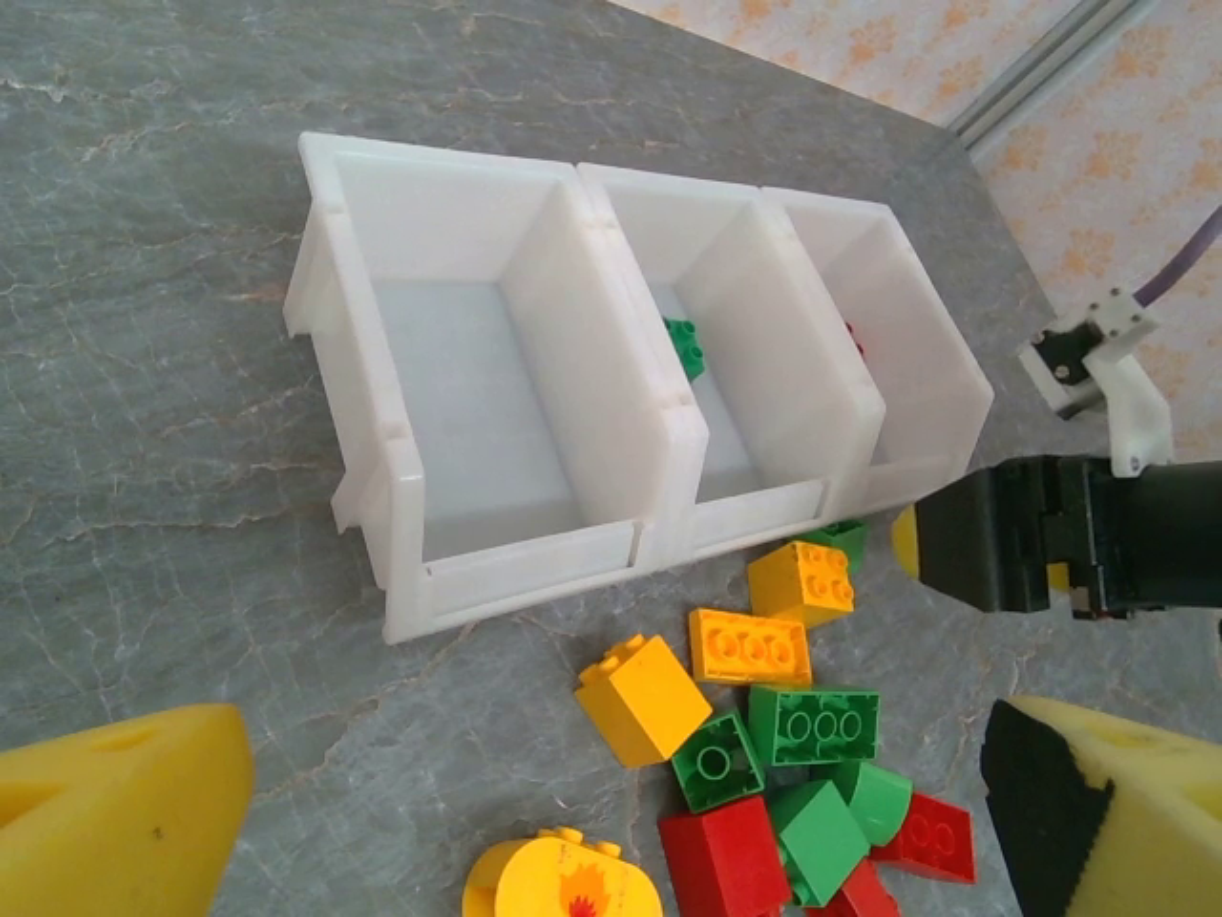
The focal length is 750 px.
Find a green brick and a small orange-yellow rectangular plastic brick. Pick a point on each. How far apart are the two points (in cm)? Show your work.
Green brick: at (799, 726), depth ~ 33.3 cm
Small orange-yellow rectangular plastic brick: at (736, 648), depth ~ 34.5 cm
Offset in the image plane ~ 4.2 cm
Depth offset = 34.5 - 33.3 = 1.2 cm
Total distance = sqrt(offset in the image plane**2 + depth offset**2) = sqrt(4.2**2 + 1.2**2) = 4.4 cm
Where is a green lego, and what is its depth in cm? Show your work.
Location: (718, 772)
Edges: (678, 776), (752, 749)
Size in the image = sqrt((752 - 678)**2 + (776 - 749)**2) = 79 px
Actual size ~ 3.2 cm
Depth = focal length * actual size / size in the image = 750 * 3.2 / 79 = 30.4 cm
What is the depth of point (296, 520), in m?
0.288
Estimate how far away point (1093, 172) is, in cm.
76.2
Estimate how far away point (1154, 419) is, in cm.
30.5
